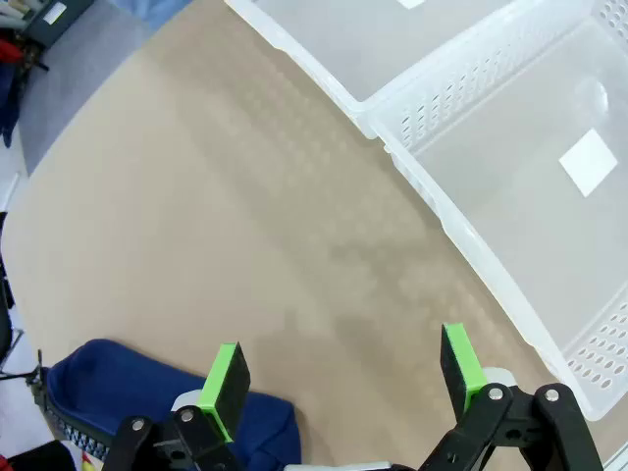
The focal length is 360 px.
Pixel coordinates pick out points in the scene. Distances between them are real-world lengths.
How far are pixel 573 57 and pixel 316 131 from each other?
238 millimetres

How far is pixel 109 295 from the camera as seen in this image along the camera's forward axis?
28.9 cm

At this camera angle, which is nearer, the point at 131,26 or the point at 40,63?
the point at 131,26

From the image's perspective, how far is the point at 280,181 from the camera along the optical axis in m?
0.263

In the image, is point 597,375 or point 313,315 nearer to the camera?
point 597,375

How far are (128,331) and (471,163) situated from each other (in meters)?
0.313

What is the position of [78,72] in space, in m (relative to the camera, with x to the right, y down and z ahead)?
(-1.398, -1.003, 1.601)

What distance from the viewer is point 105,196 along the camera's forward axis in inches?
11.83

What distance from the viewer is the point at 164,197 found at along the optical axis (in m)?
0.284

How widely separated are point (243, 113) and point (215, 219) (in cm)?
9.0

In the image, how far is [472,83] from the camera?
21.2 cm

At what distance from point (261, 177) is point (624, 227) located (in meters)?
0.290

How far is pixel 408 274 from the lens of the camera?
23.7cm

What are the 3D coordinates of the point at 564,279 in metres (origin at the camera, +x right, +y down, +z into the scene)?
(0.177, 0.026, 0.210)

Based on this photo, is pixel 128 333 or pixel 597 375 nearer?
pixel 597 375

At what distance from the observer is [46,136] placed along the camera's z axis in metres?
1.605

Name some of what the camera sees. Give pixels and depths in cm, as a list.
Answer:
- pouch [128, 383]: 23.7 cm

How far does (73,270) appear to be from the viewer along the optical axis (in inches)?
11.93
